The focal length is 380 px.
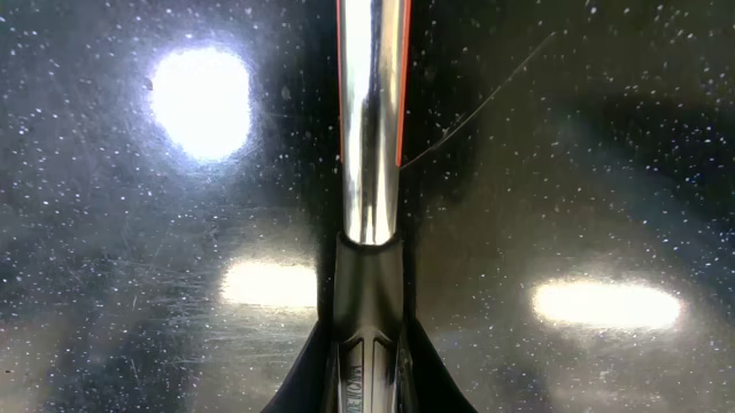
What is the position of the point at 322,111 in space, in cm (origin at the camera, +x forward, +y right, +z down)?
(6.8, -0.8, -1.8)

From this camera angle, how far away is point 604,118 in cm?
6.9

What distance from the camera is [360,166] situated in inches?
2.74

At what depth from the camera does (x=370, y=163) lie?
0.069 meters

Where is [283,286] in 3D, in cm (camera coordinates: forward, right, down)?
(9.1, -2.0, 1.8)

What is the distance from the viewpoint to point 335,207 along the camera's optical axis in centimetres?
7.9

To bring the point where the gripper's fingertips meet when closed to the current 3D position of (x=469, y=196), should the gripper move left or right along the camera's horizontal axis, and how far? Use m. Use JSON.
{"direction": "right", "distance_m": 0.021}

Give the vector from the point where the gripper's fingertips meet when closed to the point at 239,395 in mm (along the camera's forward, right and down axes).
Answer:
(15, -39, 26)

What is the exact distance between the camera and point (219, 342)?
101 mm

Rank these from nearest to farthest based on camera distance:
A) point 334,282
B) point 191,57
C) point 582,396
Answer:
1. point 191,57
2. point 334,282
3. point 582,396

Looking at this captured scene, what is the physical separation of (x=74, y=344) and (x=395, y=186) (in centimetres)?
9.8

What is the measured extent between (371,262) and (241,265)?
0.103ft

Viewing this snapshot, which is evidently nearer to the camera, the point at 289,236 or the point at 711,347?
the point at 289,236

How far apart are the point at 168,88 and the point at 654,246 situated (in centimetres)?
10.7

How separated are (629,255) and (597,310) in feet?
0.059

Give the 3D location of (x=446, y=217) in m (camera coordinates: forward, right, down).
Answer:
(0.081, 0.017, 0.002)

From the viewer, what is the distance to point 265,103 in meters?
0.067

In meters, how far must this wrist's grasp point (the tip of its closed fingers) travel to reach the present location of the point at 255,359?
0.034

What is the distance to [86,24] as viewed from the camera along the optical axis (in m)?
0.060

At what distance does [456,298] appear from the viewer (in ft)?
0.306

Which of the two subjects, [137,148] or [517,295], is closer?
[137,148]

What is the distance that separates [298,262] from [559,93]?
63 mm

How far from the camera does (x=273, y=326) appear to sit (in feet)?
0.322

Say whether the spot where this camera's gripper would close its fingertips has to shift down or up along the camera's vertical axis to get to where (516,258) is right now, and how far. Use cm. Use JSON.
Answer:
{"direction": "up", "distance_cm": 1.9}

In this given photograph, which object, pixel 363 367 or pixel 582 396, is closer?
pixel 363 367

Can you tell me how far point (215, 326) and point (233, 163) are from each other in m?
0.048

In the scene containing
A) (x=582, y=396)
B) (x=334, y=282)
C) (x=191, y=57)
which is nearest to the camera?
(x=191, y=57)
